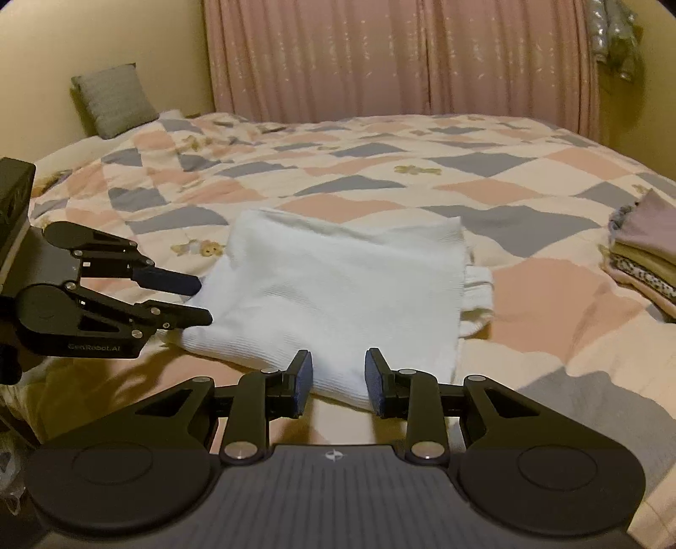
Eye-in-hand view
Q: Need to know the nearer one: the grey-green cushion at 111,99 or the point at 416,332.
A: point at 416,332
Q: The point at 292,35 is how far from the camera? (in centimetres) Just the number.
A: 151.0
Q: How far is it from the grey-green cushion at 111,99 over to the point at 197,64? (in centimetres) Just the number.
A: 94.3
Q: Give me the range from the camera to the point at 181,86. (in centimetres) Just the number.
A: 152.5
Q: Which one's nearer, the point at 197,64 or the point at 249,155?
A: point at 249,155
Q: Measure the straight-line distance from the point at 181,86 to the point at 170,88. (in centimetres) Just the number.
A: 10.9
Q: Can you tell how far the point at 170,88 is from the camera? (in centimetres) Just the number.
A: 144.1
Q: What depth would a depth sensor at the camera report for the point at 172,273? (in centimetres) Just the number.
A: 23.0
